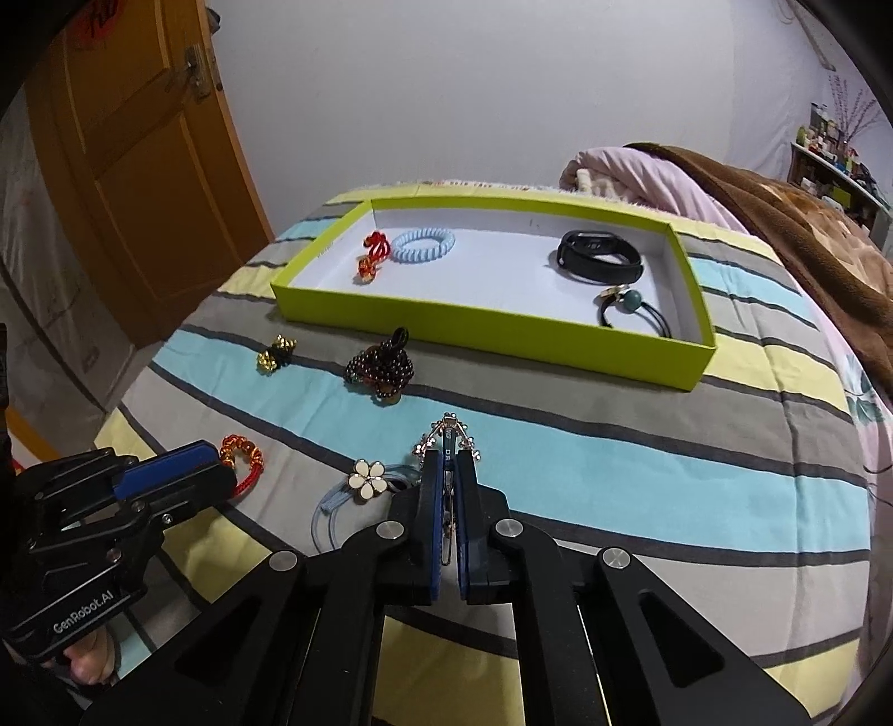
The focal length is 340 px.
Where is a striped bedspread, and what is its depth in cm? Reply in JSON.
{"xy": [724, 492], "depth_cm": 11.4}
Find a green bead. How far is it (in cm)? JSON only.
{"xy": [630, 301], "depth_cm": 19.1}
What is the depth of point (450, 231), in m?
0.273
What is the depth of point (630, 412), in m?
0.152
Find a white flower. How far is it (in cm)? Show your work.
Location: (367, 482)
Endpoints: (357, 460), (377, 494)
Apparent size = √((377 - 357)² + (494 - 460)²) = 39 px
Actual size ≈ 1.7 cm
Depth = focal length · actual size / apparent size = 340 · 1.7 / 39 = 14.8 cm
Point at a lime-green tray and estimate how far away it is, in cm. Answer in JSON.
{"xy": [637, 356], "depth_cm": 15.1}
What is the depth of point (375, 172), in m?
1.083
